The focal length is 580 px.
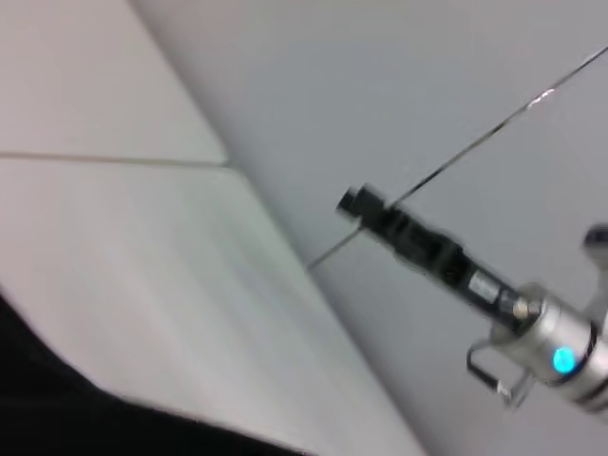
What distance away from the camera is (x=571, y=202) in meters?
0.635

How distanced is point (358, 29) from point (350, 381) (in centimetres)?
40.7

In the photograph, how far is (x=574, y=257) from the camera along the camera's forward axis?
0.641 m

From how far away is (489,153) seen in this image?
0.659 meters

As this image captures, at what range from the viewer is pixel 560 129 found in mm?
630

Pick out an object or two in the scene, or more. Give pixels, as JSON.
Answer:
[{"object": "shirt", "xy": [57, 418]}]

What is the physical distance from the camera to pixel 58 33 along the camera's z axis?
57.6 centimetres

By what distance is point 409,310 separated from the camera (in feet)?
2.322

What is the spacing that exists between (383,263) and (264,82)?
27.4 cm

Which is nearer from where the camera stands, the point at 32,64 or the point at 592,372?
the point at 592,372

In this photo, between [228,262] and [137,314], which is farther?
[228,262]

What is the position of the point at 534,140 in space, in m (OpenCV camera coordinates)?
(0.260, -0.101, 0.640)

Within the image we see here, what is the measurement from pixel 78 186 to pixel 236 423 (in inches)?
8.62

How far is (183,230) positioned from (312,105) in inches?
10.50

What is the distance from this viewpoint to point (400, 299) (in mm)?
711

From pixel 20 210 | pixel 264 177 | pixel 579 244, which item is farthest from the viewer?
pixel 264 177

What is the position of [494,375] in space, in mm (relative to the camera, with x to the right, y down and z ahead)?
(229, 168, 678)

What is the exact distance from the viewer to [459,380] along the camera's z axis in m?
0.693
